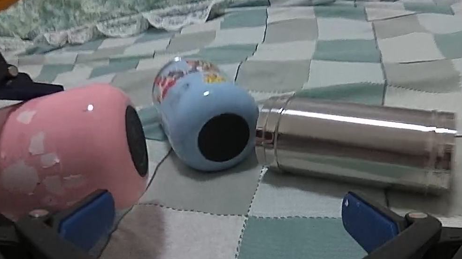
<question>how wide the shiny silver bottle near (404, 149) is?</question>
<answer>6.1 cm</answer>
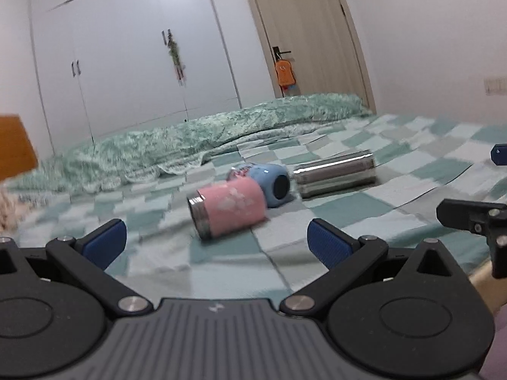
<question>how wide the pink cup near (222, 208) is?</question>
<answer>8.2 cm</answer>
